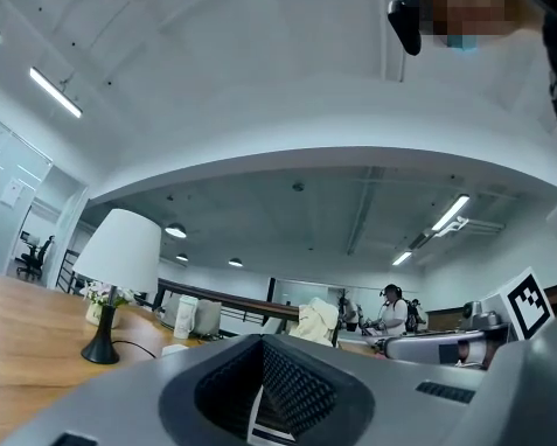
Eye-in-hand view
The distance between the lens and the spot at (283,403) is 6cm.
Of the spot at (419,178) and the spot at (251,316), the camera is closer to the spot at (419,178).
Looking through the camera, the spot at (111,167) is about 272cm away.
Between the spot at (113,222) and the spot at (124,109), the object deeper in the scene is the spot at (124,109).
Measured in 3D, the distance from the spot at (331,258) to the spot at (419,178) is 340cm.
